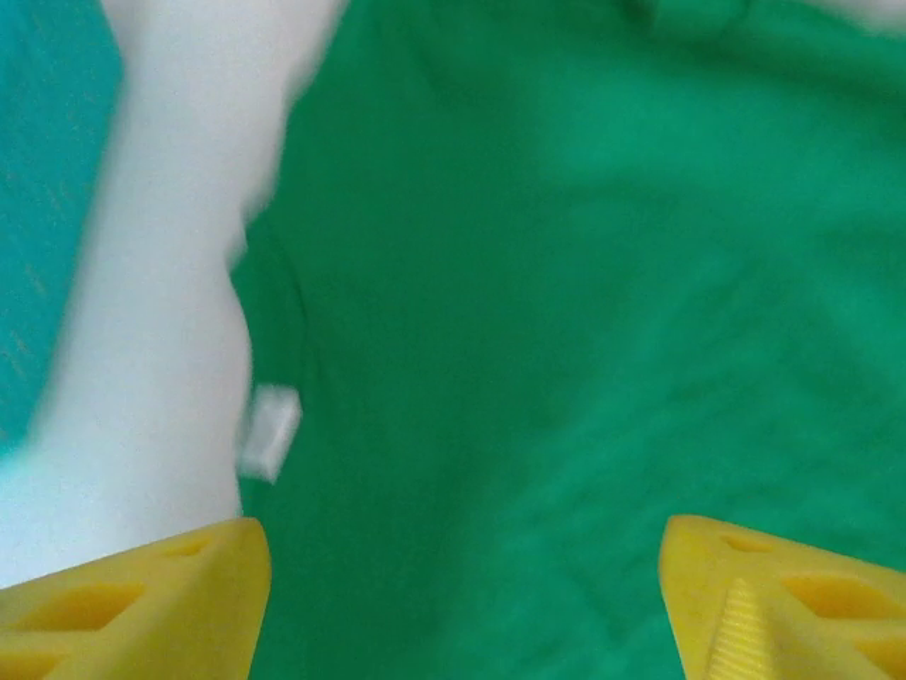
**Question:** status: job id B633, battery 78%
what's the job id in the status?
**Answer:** the job id is B633.

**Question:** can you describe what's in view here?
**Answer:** a big piece of green fabric fills most of the view, with a small pale tag near its left edge. there's a teal item at the far left on a pale surface, and two yellow gripper fingers poke in from the bottom corners.

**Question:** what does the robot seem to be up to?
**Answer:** it looks like the open gripper is hovering over some green cloth, maybe to pick it up or fold it.

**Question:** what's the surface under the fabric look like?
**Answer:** it's a plain white or pale grey surface, though it's too blurry to say what it's made of.

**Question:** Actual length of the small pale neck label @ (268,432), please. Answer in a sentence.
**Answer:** I'd guess 3.8 centimetres.

